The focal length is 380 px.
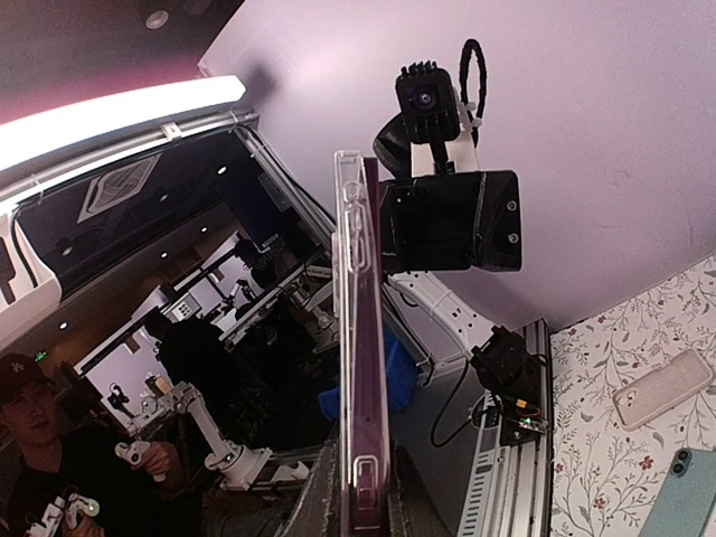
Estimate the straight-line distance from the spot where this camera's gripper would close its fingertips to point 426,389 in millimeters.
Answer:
787

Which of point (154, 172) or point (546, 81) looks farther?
point (154, 172)

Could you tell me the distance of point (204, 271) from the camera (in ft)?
12.38

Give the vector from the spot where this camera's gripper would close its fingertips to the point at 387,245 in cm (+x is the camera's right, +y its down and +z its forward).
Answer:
(1.7, -6.7, 16.3)

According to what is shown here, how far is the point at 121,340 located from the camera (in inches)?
113.39

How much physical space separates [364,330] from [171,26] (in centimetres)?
270.9

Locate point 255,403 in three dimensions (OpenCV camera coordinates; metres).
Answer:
(-0.896, 1.174, 3.064)

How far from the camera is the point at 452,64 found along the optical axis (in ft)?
1.93

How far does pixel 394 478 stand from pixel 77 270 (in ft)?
15.98

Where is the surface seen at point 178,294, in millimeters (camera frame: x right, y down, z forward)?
(-1746, 269, 3392)

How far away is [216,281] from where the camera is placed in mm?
3743

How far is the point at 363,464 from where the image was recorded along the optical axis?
78mm

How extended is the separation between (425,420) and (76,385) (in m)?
2.91

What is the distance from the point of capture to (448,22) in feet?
1.82

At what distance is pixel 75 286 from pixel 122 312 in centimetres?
69.2

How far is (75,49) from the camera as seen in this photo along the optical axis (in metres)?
1.45

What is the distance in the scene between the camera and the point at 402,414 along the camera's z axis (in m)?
0.81

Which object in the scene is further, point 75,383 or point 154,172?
point 154,172

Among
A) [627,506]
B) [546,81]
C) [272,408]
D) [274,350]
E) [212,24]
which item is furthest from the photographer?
[274,350]

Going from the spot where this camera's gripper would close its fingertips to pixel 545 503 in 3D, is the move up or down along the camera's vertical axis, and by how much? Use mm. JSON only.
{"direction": "down", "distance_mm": 262}

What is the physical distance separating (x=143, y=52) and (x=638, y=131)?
261.8cm

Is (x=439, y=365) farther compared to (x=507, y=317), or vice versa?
(x=439, y=365)

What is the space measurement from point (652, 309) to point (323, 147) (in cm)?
70.2

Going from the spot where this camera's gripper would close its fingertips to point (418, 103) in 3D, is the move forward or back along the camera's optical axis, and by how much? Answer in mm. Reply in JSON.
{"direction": "forward", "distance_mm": 134}

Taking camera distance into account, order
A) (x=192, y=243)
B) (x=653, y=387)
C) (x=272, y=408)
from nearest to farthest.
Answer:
(x=653, y=387), (x=272, y=408), (x=192, y=243)

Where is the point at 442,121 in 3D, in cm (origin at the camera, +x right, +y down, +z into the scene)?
(5.3, -9.3, 22.9)

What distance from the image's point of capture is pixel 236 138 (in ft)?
2.53
